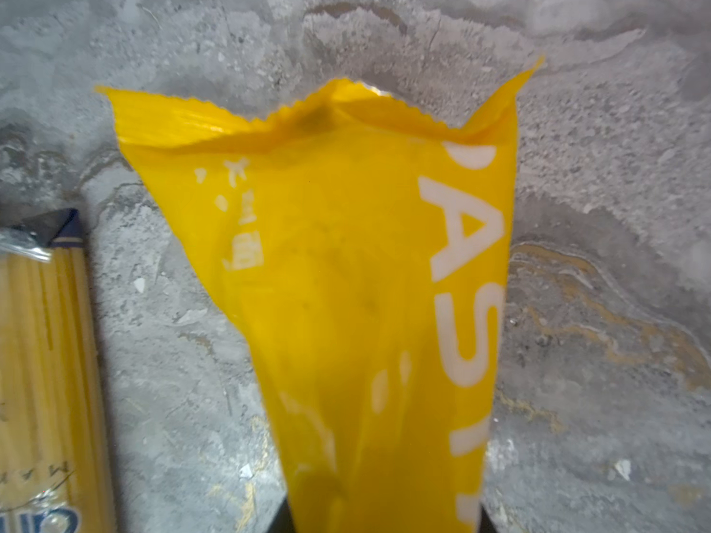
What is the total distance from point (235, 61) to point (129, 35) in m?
0.050

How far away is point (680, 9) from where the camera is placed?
0.329ft

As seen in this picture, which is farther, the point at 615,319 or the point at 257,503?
the point at 257,503

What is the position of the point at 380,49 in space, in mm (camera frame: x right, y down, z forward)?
(10, -76, 120)

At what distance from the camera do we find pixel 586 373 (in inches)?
4.28

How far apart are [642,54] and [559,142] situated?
3.7cm

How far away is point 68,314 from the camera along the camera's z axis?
13.7cm

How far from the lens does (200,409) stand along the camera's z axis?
0.138 metres

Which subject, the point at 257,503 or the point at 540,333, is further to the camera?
the point at 257,503

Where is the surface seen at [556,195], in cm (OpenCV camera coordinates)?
(7.1, -2.4, 10.9)

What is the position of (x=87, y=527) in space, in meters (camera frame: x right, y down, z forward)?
(-0.107, 0.098, 0.134)

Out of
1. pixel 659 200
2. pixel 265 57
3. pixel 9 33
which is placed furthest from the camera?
pixel 9 33

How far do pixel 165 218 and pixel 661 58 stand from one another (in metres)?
0.190

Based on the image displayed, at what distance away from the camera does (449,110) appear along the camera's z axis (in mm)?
115

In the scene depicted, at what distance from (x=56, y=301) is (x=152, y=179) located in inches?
2.32

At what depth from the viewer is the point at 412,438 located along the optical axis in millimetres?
98

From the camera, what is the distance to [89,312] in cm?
14.5

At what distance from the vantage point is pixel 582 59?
0.349ft

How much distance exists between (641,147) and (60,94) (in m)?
0.232

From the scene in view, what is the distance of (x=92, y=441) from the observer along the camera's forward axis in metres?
0.139

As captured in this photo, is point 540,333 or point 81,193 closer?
point 540,333

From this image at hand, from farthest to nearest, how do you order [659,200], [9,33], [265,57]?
[9,33]
[265,57]
[659,200]

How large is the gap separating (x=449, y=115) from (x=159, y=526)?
0.200m
